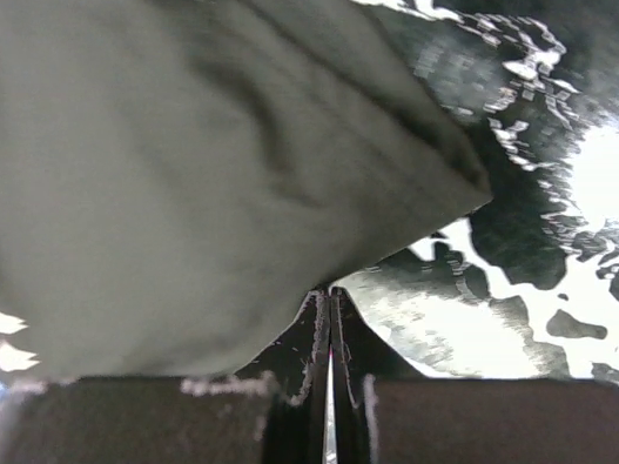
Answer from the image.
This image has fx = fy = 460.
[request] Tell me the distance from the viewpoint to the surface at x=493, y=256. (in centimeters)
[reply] The camera is 13.9 centimeters from the surface at x=493, y=256.
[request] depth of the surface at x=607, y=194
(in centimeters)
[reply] Looks like 12.0 centimeters.
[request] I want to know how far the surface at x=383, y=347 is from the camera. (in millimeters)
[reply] Roughly 94 millimeters.
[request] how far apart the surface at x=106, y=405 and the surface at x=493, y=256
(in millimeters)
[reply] Straight line: 127 millimeters.
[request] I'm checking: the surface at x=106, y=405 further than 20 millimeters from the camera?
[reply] yes
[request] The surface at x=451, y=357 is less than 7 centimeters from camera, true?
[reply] no
